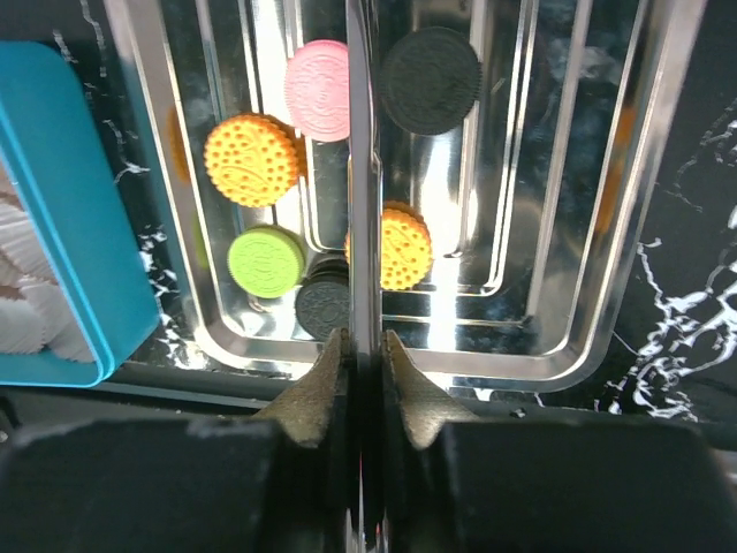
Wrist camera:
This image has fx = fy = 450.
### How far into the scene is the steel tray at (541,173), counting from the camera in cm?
22.7 cm

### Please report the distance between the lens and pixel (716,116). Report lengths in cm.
20.4 cm

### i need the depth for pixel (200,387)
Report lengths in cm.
35.5 cm

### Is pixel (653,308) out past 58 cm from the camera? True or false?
false

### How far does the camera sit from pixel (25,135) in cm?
20.6 cm

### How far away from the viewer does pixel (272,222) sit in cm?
26.2 cm

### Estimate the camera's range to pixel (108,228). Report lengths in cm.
26.0 cm

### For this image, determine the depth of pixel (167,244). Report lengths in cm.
27.0 cm

